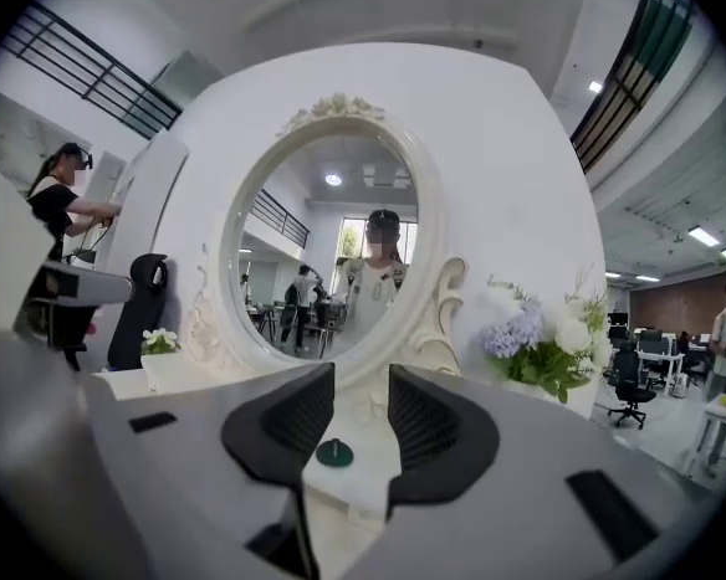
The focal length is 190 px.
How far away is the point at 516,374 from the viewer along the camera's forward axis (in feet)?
0.677

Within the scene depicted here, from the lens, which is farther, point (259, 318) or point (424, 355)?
point (259, 318)

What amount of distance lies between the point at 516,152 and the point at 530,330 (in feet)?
1.301

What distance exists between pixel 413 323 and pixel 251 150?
2.053 ft

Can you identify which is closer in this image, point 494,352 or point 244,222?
point 494,352

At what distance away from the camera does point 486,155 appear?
29.0 cm

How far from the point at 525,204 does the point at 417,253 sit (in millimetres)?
252

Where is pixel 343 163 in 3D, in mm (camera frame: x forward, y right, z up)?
(389, -47, 302)

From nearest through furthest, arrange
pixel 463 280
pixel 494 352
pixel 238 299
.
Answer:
pixel 494 352
pixel 463 280
pixel 238 299

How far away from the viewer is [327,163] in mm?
399

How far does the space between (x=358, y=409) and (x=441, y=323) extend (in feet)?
0.662

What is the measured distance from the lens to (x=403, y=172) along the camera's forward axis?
0.342 m

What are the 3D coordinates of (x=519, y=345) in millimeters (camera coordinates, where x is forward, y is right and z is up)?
(190, 194, -73)

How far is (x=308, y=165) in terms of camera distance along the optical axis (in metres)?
0.409

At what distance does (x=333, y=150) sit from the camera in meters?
0.395

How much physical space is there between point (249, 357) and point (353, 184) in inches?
17.16

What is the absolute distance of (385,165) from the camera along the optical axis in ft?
1.175

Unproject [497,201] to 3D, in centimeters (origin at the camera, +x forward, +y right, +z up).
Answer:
(28.0, 25.2, 16.1)

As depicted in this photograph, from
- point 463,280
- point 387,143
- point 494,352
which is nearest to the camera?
point 494,352

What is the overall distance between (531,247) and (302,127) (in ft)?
1.955

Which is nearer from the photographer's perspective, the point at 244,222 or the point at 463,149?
the point at 463,149

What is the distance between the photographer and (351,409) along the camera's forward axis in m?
0.299

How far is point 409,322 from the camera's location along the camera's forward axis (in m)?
0.282
